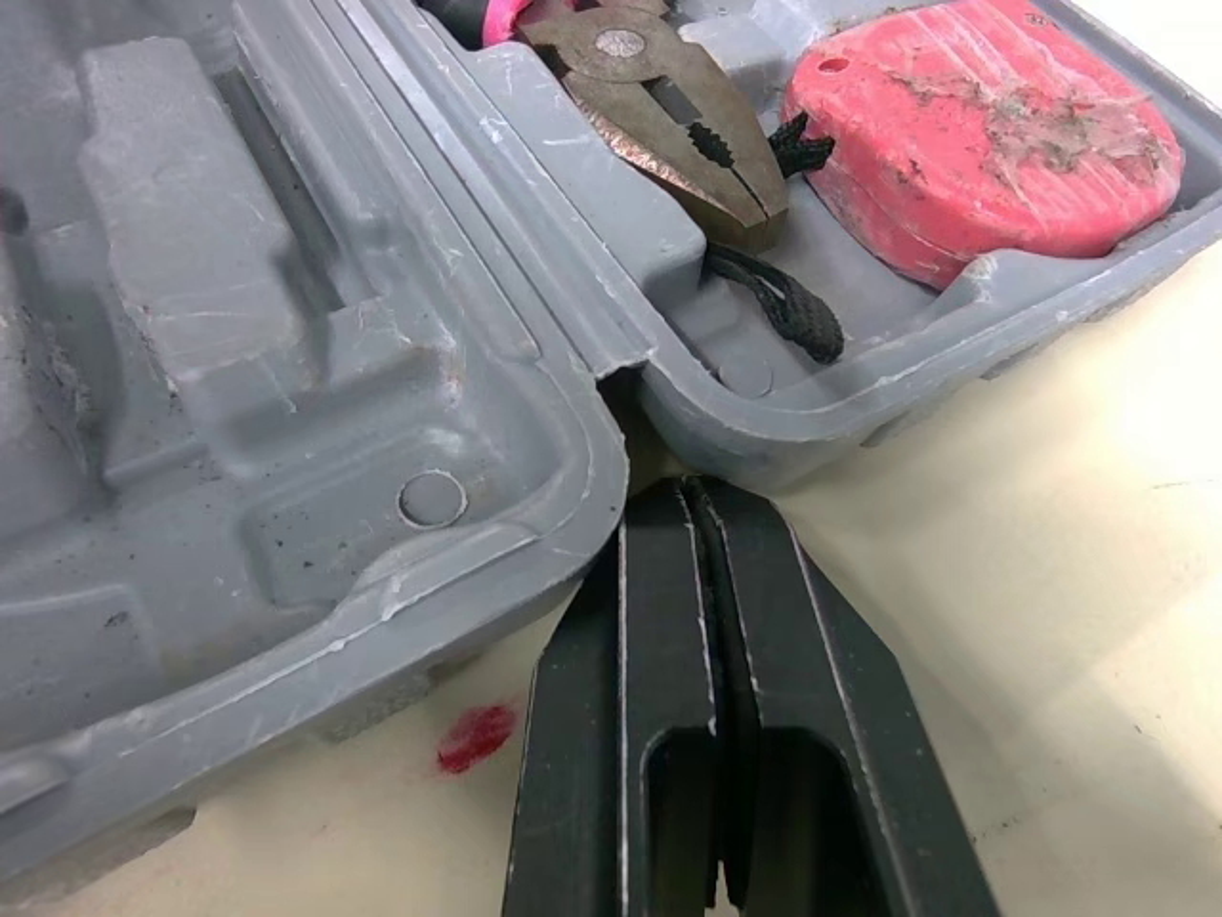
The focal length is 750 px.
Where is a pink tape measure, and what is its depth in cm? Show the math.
Pixel: (982, 106)
Edge pixels: (808, 174), (1151, 101)
Span in pixels = sqrt((1151 - 808)^2 + (174 - 101)^2) = 351 px
Physical span: about 5.6 cm
Distance from the camera = focal length * physical span / span in pixels = 750 * 5.6 / 351 = 12.0 cm
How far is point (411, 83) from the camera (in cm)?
11.1
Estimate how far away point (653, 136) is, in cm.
11.1
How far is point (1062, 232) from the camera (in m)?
0.105
